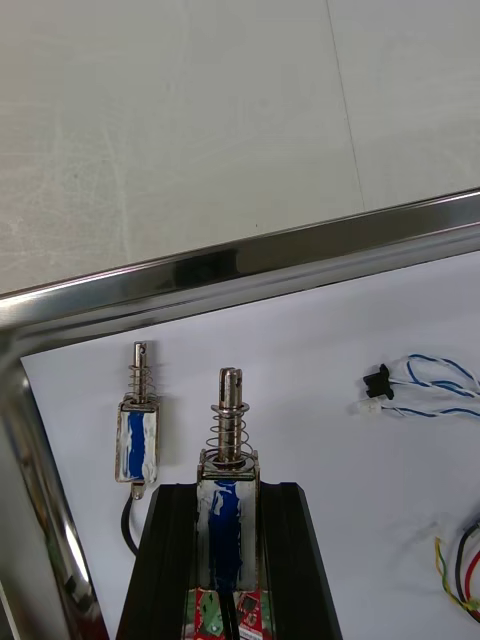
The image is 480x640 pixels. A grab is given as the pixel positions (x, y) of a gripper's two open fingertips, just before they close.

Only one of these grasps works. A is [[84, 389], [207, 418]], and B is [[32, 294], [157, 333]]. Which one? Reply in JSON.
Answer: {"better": "A", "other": "slips"}

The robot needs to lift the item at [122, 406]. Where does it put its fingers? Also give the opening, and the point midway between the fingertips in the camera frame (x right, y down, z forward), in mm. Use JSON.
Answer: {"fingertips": [[94, 417], [189, 417]], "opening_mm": 38, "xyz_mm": [-35, 43, 157]}

